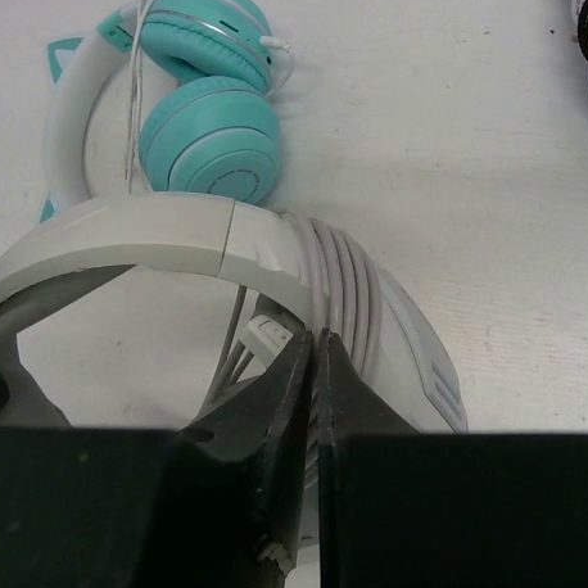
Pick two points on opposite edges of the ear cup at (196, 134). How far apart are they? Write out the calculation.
True span: about 7.8 cm
Edge pixels: (143, 127), (279, 145)
Span in pixels = sqrt((279 - 143)^2 + (145 - 127)^2) = 137 px
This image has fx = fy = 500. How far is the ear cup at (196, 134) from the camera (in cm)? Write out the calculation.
Depth = focal length * true span / span in pixels = 500 * 7.8 / 137 = 28.5 cm
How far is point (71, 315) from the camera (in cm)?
35.6
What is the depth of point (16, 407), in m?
0.191
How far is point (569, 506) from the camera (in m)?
0.031
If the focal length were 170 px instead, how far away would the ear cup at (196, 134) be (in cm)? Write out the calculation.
Depth = focal length * true span / span in pixels = 170 * 7.8 / 137 = 9.7 cm
